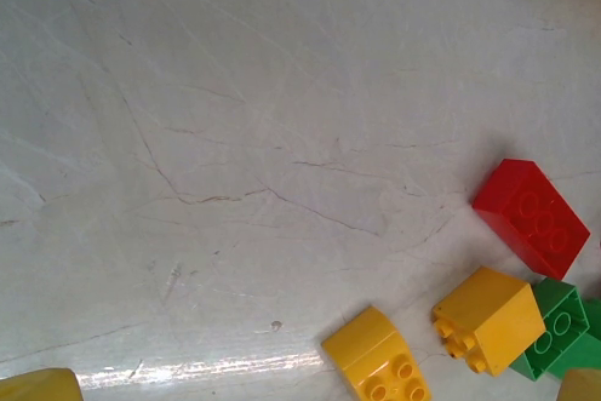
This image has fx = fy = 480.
**If the image were flipped vertically, which would be further left, the sloped yellow brick located at <378, 368> or the yellow cube located at <488, 319>?**
the sloped yellow brick

**If the image were flipped left-to-right, on which side of the sloped yellow brick located at <378, 368> would the yellow cube located at <488, 319> be, left or right?**
left

